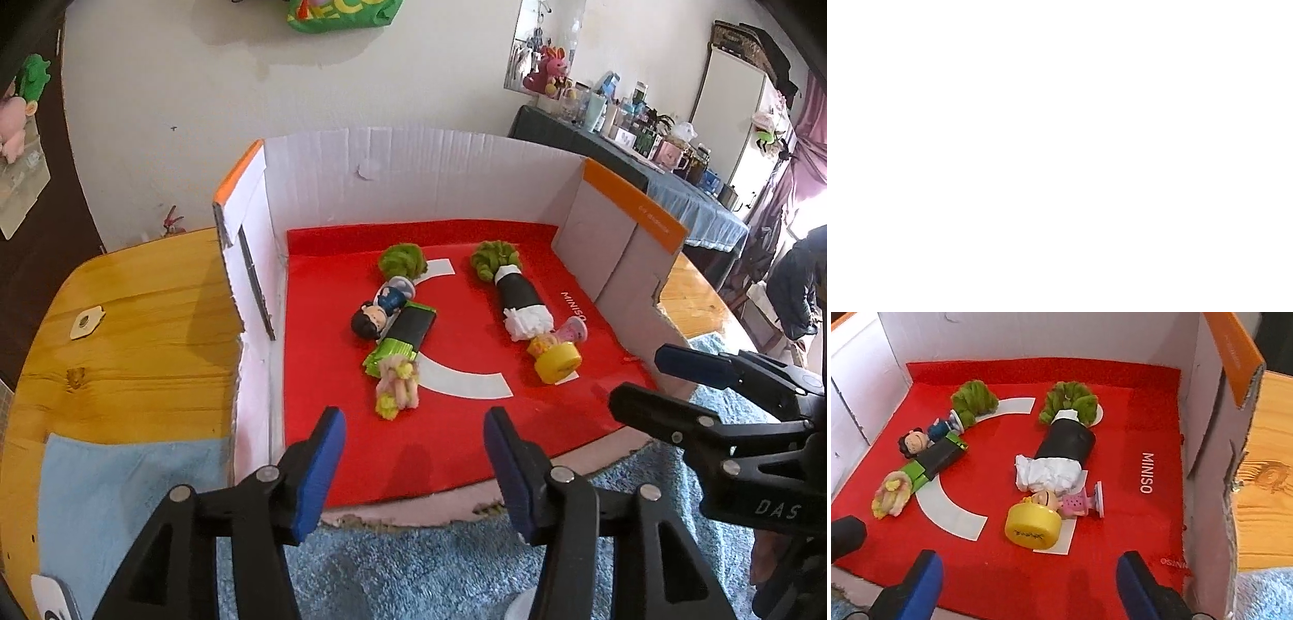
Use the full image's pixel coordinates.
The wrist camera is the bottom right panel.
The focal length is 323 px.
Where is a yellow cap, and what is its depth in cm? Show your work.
Position in the image: (1033, 527)
Edge pixels: (1007, 515), (1059, 535)
Apparent size = √((1059 - 1007)² + (535 - 515)²) = 56 px
True size ≈ 3.0 cm
Depth = focal length × true size / apparent size = 323 × 3.0 / 56 = 17.3 cm
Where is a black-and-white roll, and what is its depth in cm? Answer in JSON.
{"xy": [1062, 453], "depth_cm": 20.0}
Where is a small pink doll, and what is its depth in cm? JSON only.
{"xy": [1072, 501], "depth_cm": 18.1}
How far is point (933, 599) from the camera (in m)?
0.103
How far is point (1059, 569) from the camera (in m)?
0.167
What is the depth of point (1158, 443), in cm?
21.4
